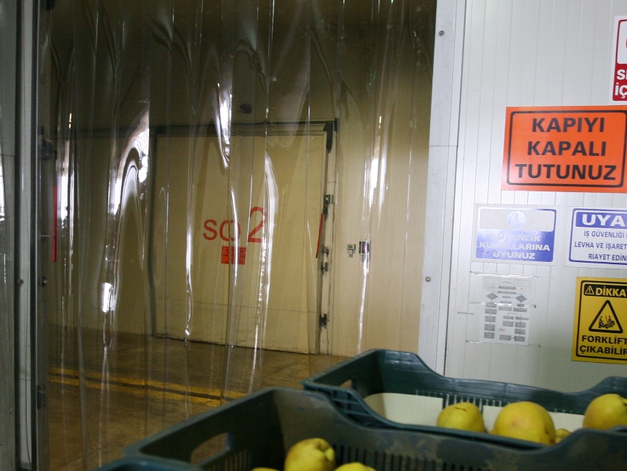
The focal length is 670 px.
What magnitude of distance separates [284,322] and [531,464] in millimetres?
4520

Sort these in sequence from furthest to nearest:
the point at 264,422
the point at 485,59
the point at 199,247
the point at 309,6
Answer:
the point at 199,247 > the point at 309,6 > the point at 485,59 > the point at 264,422

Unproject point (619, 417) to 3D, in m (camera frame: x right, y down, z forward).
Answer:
(0.63, 0.38, 1.35)

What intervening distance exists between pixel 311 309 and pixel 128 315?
192cm

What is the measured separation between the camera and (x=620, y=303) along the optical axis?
6.93 feet

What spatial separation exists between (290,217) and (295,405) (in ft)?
5.91

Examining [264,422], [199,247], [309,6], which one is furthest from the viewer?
[199,247]

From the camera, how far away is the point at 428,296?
234 cm

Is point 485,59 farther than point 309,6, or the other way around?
point 309,6

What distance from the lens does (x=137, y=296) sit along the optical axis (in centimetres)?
378

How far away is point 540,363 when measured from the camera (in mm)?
2194

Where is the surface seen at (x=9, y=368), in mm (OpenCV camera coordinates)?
(-1454, 644, 3159)

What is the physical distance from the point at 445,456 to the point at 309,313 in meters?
4.18

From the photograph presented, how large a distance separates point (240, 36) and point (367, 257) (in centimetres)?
111

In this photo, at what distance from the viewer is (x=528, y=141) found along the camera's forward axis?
7.34ft

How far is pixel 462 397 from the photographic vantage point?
1606 mm

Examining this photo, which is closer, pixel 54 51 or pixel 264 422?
pixel 264 422

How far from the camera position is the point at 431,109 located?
95.5 inches

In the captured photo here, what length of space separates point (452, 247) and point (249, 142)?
107 cm

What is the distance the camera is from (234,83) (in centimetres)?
296

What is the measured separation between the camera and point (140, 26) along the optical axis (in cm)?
311

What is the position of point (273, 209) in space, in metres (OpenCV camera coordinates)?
(-0.18, -0.10, 2.92)

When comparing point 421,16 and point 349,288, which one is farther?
point 349,288
